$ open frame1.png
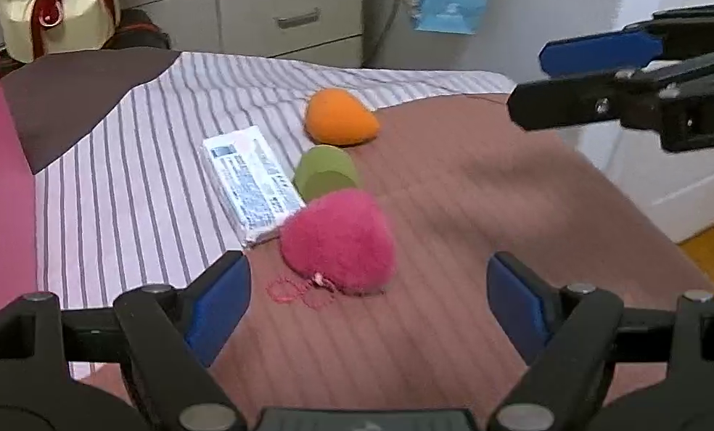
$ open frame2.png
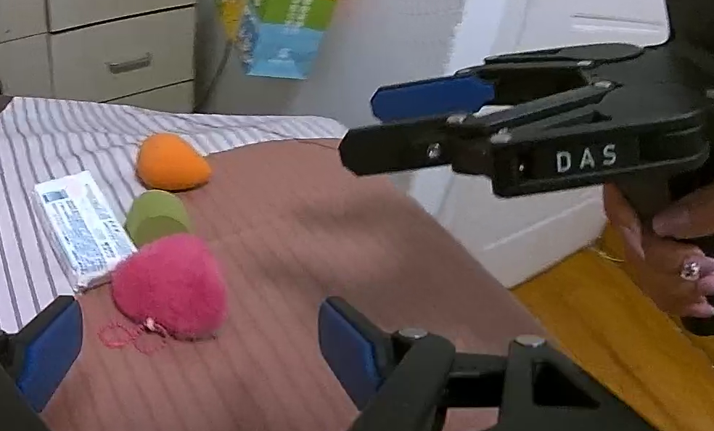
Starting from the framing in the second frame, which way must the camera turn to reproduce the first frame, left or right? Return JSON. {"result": "left"}
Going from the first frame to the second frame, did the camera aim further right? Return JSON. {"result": "yes"}
